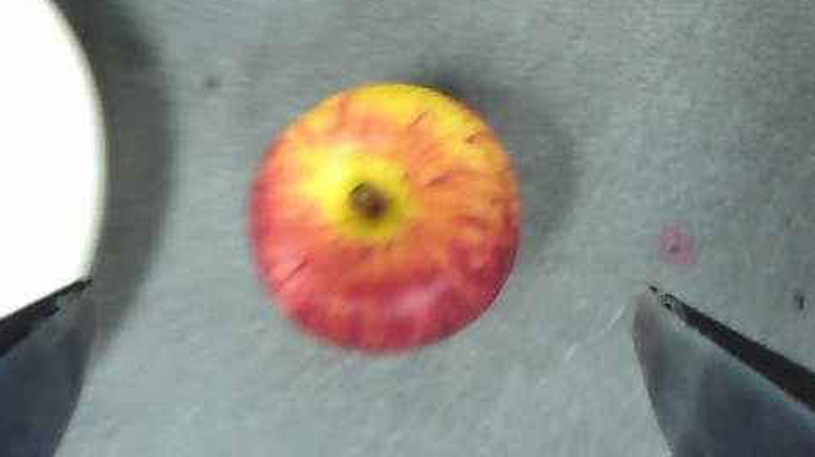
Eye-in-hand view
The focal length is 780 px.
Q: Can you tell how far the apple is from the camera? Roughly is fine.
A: 19 cm.
